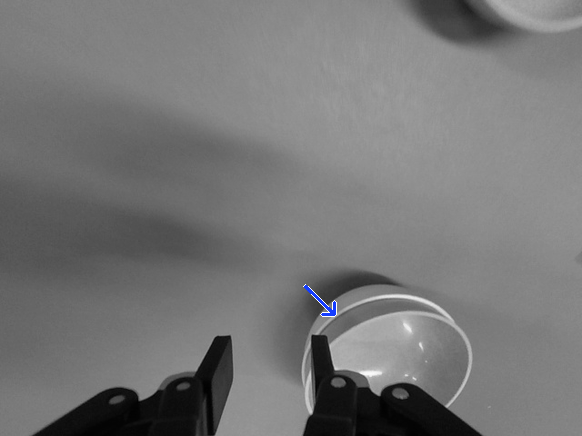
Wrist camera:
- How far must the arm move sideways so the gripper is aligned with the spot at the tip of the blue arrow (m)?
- 0.042 m to the right
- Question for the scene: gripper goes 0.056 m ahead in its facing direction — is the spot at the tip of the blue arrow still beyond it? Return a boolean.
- True
